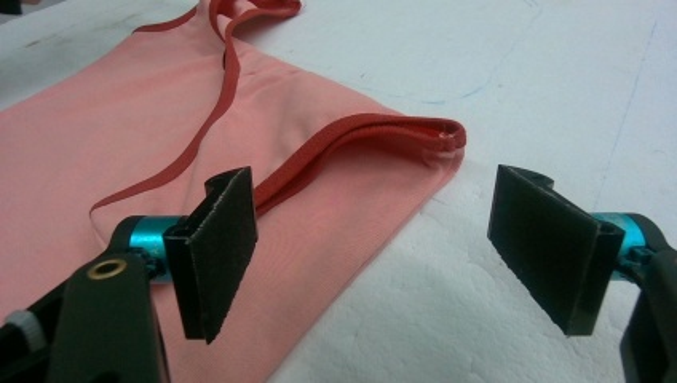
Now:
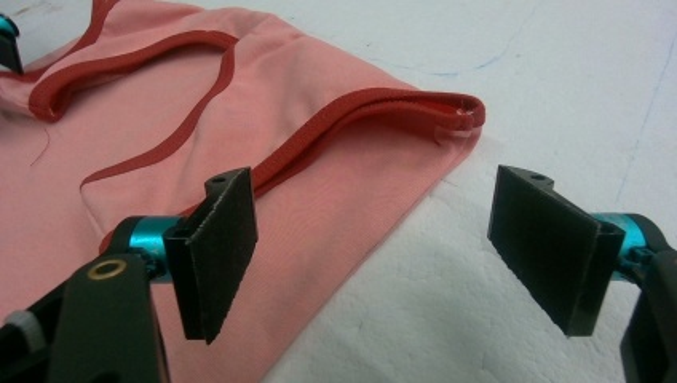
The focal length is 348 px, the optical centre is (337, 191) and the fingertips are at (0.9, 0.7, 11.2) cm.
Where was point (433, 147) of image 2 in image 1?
[422, 168]
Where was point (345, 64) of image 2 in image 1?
[339, 94]
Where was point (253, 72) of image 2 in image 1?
[250, 102]
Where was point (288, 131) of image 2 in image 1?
[283, 155]
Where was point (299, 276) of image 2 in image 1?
[298, 287]
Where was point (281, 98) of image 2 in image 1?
[277, 125]
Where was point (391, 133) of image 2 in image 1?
[382, 156]
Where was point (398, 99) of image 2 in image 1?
[386, 123]
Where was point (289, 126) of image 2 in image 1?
[285, 151]
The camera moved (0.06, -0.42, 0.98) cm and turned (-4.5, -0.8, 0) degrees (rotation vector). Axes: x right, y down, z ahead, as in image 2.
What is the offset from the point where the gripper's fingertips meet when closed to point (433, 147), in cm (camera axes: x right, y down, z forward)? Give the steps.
In image 1: (422, 168)
Lens distortion: small
Without the rotation = (422, 168) rotated by (4.5, 0.8, 0) degrees = (428, 140)
Parallax in y = 140 - 147 = -7 px, too small to triangulate
Depth: about 15.3 cm
Right of the camera = (x - centre x) * depth / focal length = (433 - 337) * 15.3 / 348 = 4.2 cm
Down from the camera = (y - centre y) * depth / focal length = (147 - 191) * 15.3 / 348 = -1.9 cm
From the fingertips = (right, down, depth) - fingertips = (4.2, -1.9, 15.3) - (0.9, 0.7, 11.2) = (3.3, -2.6, 4.1) cm
Between the fingers? no
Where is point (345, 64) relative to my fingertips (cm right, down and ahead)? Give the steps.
In image 1: (339, 94)
Lens distortion: small
Without the rotation = (339, 94) rotated by (4.5, 0.8, 0) degrees = (344, 64)
Parallax in x = 344 - 345 = -1 px, too small to triangulate
Depth: about 17.4 cm
Right of the camera = (x - centre x) * depth / focal length = (345 - 337) * 17.4 / 348 = 0.4 cm
Down from the camera = (y - centre y) * depth / focal length = (64 - 191) * 17.4 / 348 = -6.3 cm
From the fingertips = (right, down, depth) - fingertips = (0.4, -6.3, 17.4) - (0.9, 0.7, 11.2) = (-0.5, -7.0, 6.2) cm
Between the fingers? no
